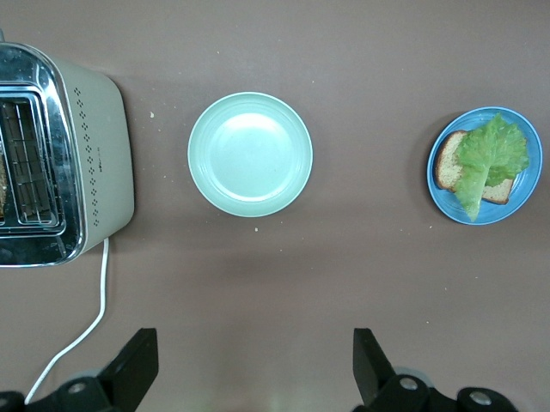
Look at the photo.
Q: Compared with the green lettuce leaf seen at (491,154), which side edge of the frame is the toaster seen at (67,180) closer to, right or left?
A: Left
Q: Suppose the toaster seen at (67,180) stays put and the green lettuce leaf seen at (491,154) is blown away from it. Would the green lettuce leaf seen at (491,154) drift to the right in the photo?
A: Yes
